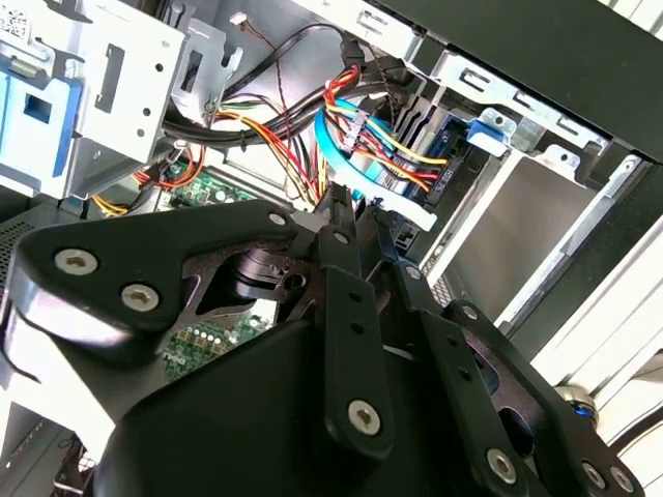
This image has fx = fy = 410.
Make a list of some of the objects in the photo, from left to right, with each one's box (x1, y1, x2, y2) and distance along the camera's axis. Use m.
1. blue plastic latch: [0, 66, 82, 178]; 0.177 m
2. multicolored wire bundle: [91, 146, 206, 217]; 0.311 m
3. black cable: [127, 185, 155, 213]; 0.344 m
4. green circuit board: [157, 171, 276, 381]; 0.419 m
5. black cable: [164, 83, 407, 149]; 0.278 m
6. multicolored wire bundle: [217, 111, 320, 206]; 0.275 m
7. black cable: [225, 24, 343, 97]; 0.319 m
8. white cable connector: [229, 11, 248, 26]; 0.298 m
9. multicolored wire bundle: [323, 66, 448, 192]; 0.182 m
10. blue plastic latch: [467, 120, 509, 157]; 0.181 m

